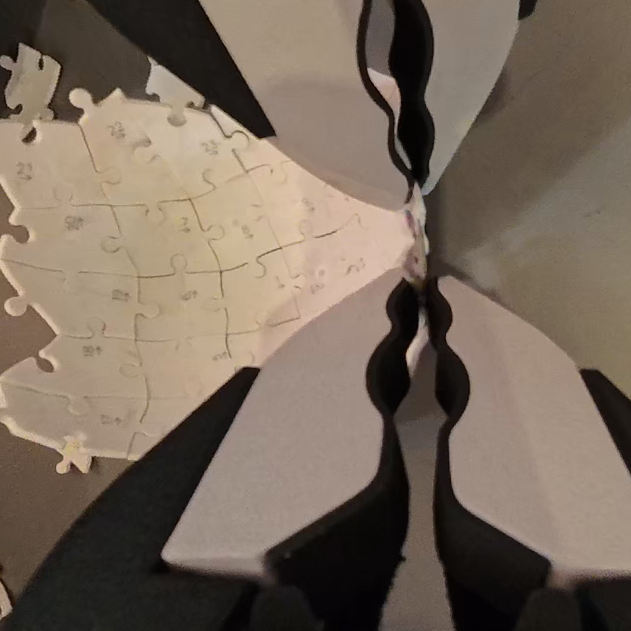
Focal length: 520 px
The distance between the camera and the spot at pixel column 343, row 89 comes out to 0.105m.
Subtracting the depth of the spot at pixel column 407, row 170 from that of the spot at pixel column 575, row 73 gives 0.029m.
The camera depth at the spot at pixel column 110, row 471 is 0.260m.
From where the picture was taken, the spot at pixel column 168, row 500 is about 0.075m away.
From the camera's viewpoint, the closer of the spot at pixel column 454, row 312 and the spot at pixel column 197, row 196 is the spot at pixel column 454, row 312.
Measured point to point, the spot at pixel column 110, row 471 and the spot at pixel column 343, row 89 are 0.216m apart.
